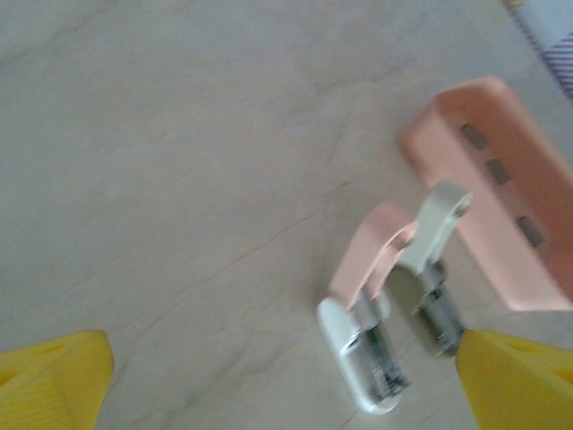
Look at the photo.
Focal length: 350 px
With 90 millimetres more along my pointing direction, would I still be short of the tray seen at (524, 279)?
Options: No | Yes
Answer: Yes
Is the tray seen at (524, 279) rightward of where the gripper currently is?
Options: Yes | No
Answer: Yes
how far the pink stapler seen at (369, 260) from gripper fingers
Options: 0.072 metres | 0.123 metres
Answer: 0.072 metres
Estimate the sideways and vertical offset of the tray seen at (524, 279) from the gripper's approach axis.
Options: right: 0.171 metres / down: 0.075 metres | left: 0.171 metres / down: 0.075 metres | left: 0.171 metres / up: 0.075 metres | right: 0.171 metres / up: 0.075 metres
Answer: right: 0.171 metres / down: 0.075 metres
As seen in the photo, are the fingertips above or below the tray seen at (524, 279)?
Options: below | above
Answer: below
